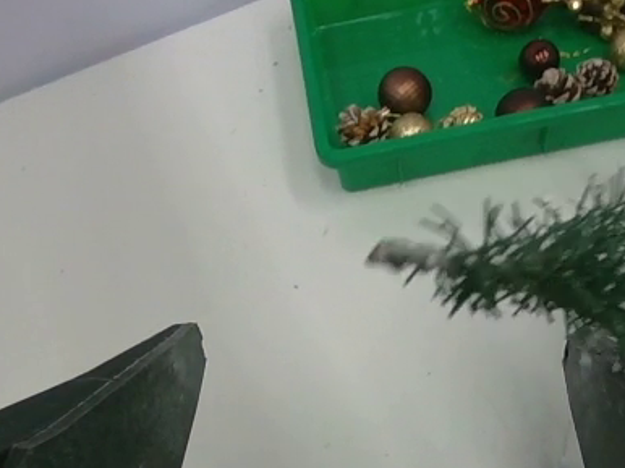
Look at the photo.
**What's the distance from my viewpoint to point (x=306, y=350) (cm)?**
47.6

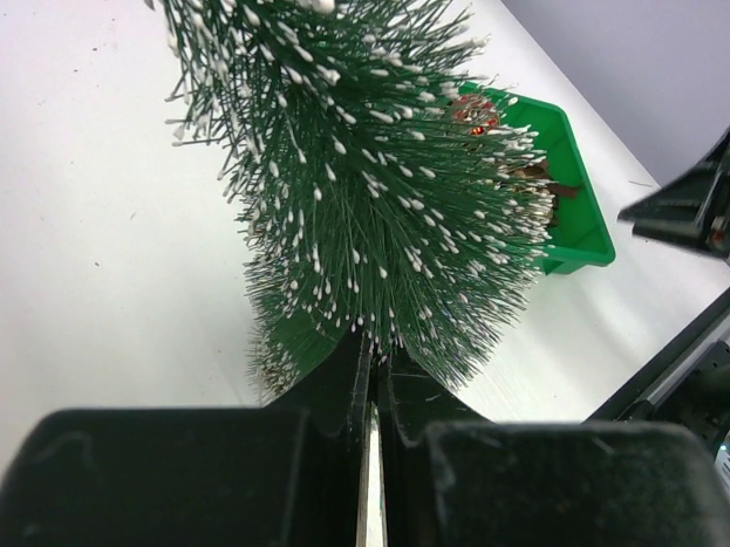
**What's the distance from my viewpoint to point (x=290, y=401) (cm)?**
8.2

